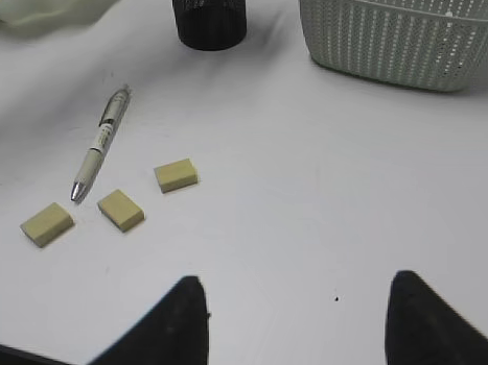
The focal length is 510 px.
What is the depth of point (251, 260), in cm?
38.2
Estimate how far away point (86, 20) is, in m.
0.56
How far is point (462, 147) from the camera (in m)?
0.46
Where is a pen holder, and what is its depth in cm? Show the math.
Pixel: (208, 14)
Endpoints: (175, 14), (246, 14)
Apparent size = 246 - 175 = 71 px
Actual size ≈ 7.2 cm
Depth = focal length * actual size / apparent size = 510 * 7.2 / 71 = 51.7 cm
